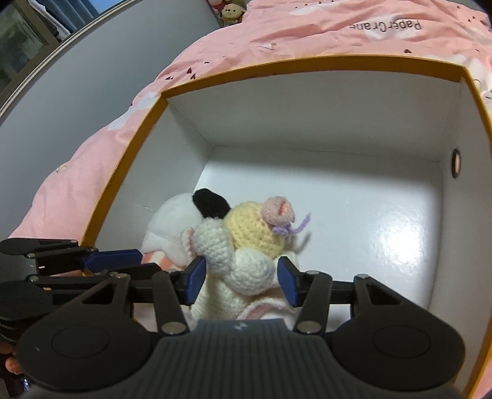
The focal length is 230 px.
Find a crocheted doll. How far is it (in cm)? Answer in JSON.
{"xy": [241, 247], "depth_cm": 16.6}
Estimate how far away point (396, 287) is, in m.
0.15
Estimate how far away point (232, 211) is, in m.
0.18
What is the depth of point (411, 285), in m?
0.14
